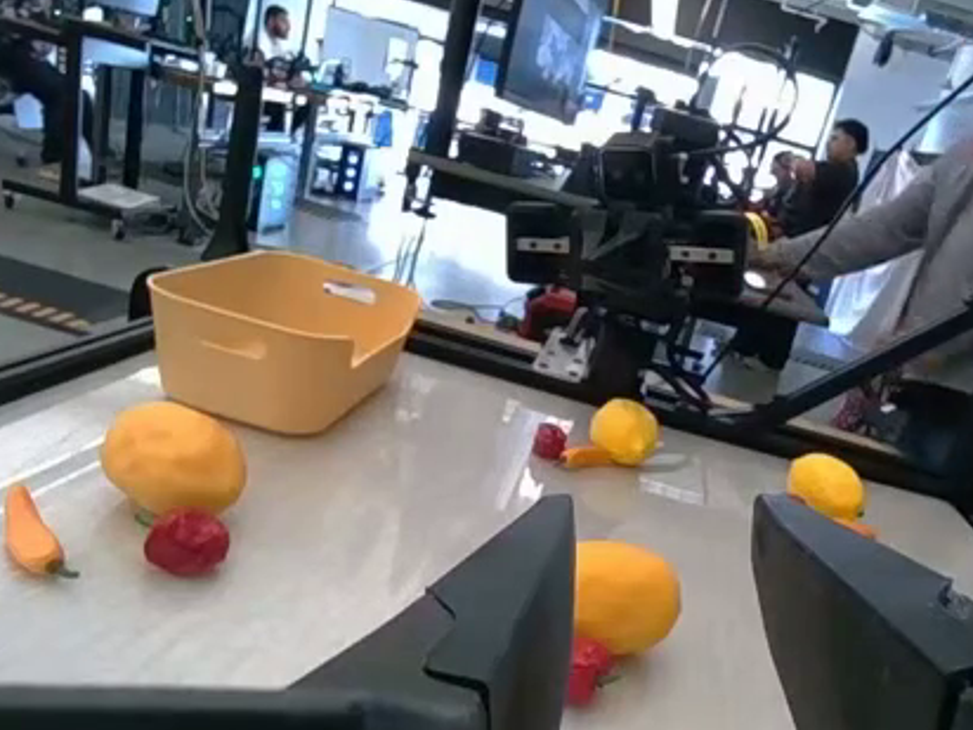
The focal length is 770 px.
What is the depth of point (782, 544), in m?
0.094
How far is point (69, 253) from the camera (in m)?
3.588
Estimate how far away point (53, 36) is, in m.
3.606
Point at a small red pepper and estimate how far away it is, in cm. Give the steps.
Position in the image: (591, 672)
Opposite edges: (586, 704), (594, 641)
Span in pixels = sqrt((594 - 586)^2 + (704 - 641)^2) = 64 px
Real span ≈ 2.8 cm
Depth = focal length * real span / span in pixels = 770 * 2.8 / 64 = 33.7 cm
